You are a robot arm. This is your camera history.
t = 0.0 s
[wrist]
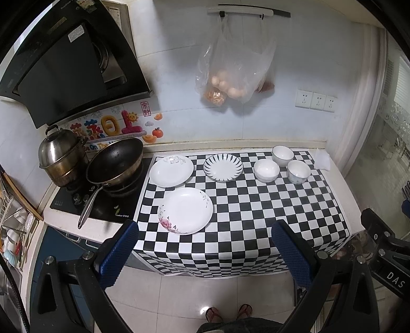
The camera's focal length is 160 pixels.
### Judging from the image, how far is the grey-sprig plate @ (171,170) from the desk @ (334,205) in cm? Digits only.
74.3

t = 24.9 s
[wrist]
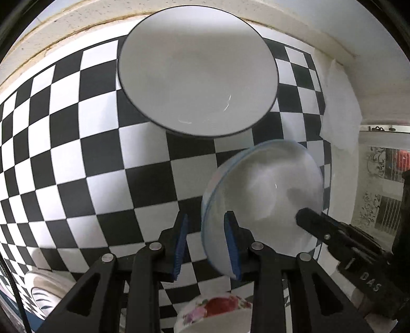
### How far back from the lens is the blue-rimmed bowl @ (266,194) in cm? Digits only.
15.9

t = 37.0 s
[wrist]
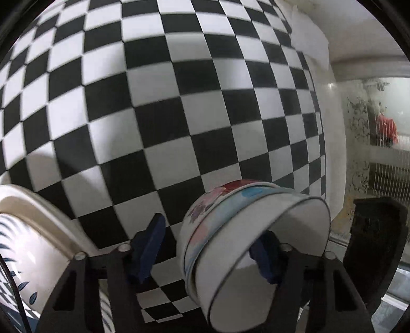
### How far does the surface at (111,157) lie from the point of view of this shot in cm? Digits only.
12.1

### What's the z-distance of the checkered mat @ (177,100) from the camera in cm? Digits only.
13.5

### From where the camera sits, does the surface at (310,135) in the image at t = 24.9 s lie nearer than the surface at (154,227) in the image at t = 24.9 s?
No

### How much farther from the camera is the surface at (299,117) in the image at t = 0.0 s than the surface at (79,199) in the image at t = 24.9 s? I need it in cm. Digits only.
53.8

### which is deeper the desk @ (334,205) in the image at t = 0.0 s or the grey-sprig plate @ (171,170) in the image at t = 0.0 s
grey-sprig plate

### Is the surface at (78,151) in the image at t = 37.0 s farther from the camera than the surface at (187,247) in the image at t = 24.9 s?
No

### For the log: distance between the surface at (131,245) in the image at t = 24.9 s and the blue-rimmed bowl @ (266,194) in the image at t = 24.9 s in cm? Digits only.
15.5

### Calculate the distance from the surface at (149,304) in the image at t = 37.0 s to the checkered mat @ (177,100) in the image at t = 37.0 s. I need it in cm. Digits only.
25.6

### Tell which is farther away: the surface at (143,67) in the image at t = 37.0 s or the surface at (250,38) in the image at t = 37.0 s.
surface at (250,38) in the image at t = 37.0 s

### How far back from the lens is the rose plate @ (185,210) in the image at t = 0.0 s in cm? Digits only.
55.7

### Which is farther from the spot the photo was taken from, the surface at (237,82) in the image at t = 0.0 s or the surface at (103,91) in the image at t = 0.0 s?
surface at (237,82) in the image at t = 0.0 s

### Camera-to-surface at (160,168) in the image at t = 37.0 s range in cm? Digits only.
13.8

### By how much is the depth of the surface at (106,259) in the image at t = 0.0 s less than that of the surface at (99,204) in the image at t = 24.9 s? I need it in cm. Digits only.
6.5

